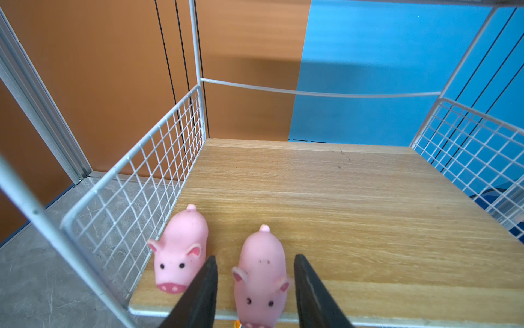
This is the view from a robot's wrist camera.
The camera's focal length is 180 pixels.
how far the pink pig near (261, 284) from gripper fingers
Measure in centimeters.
1.2 cm

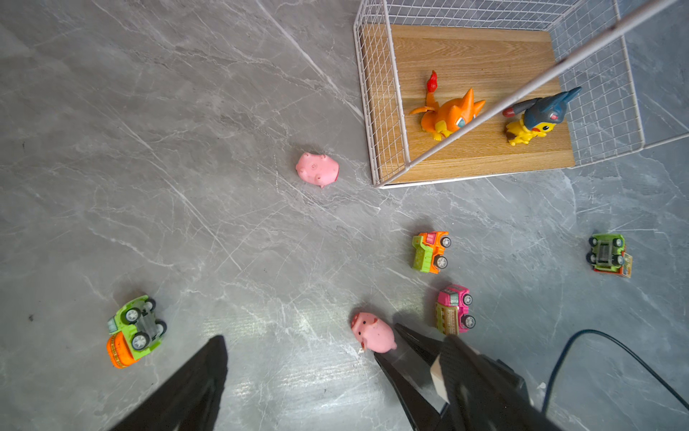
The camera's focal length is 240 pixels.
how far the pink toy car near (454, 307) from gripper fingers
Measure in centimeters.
22.6 cm

